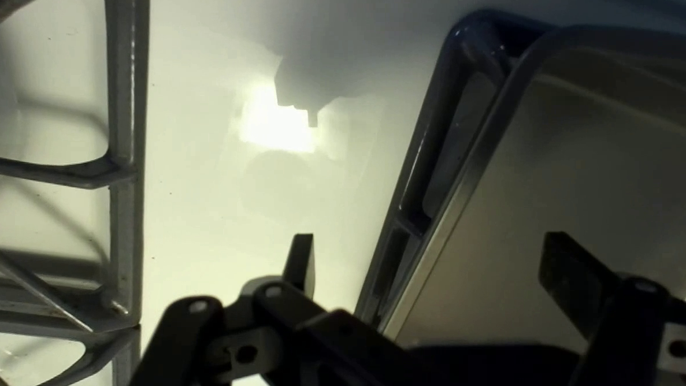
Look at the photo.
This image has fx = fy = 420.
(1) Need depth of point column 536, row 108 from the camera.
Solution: 0.197 meters
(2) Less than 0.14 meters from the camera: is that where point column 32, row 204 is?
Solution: no
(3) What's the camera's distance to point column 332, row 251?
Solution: 0.270 meters
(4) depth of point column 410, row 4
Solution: 0.209 meters
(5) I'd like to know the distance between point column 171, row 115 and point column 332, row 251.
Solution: 0.123 meters
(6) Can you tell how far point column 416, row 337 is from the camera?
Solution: 0.256 meters
